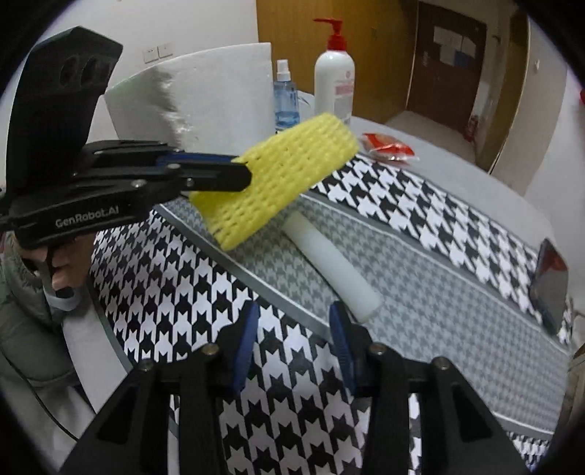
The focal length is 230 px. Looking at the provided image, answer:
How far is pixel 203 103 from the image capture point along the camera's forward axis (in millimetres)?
173

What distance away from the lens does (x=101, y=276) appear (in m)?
0.171

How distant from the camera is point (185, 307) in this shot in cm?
15.4

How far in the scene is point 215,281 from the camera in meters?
0.169

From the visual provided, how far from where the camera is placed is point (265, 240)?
0.631 ft

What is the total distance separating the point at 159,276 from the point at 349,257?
16.4 centimetres

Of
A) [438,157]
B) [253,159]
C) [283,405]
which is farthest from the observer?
[438,157]

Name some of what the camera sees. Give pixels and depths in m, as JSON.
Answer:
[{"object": "white foam stick", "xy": [333, 265], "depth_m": 0.160}, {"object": "houndstooth table runner", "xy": [457, 227], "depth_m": 0.197}]

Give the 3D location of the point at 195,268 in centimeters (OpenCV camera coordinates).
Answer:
(-8.2, 1.7, 17.6)

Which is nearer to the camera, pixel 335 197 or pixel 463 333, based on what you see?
pixel 463 333

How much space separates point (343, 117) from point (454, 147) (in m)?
2.766

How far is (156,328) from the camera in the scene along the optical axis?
142 millimetres

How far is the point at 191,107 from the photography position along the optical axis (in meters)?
0.165

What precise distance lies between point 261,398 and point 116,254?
0.208m

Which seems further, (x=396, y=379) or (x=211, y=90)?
(x=211, y=90)

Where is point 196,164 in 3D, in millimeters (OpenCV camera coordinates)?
(-52, -45, 107)

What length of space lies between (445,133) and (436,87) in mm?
788

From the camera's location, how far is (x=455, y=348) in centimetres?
12.3
